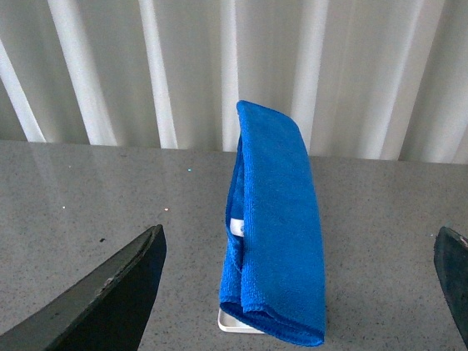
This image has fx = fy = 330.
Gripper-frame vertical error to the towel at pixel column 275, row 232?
down: 14 cm
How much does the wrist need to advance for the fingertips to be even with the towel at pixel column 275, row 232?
16 cm
